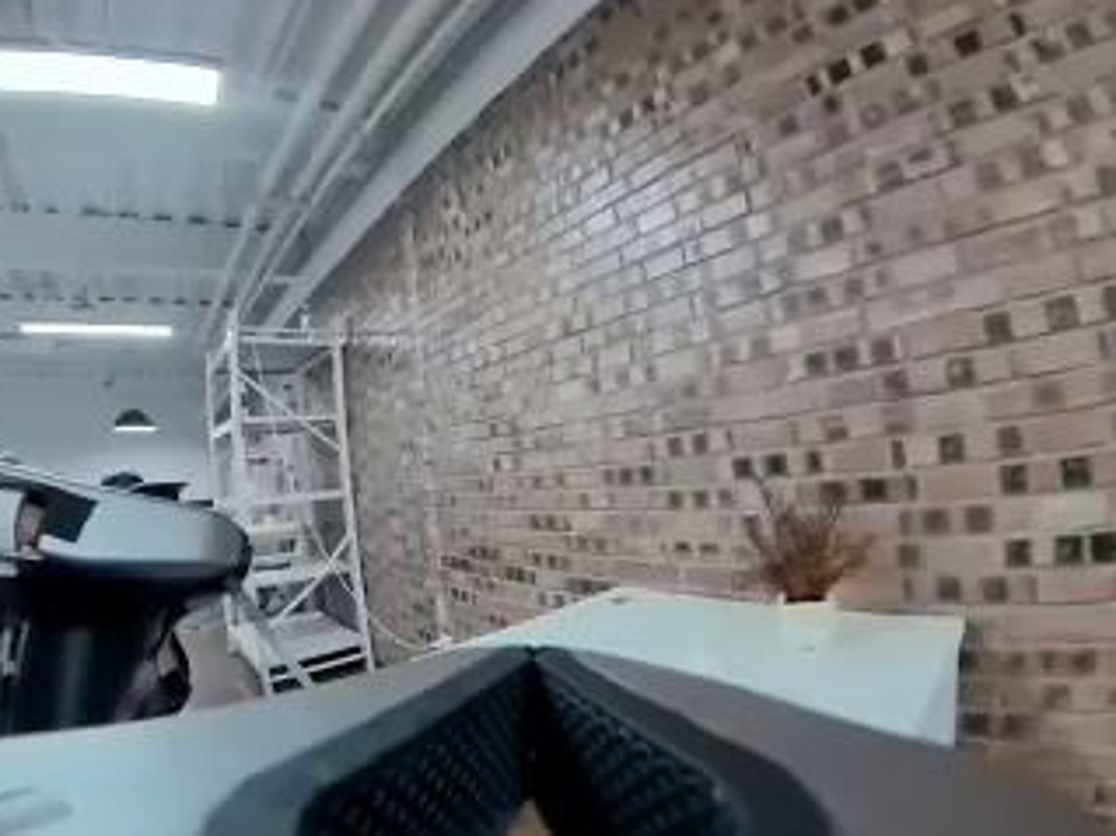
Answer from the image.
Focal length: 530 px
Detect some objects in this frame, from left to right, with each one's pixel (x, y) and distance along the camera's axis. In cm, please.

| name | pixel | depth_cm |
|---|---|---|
| white metal shelf rack | [299, 550] | 302.6 |
| dried plant in pot | [802, 554] | 74.7 |

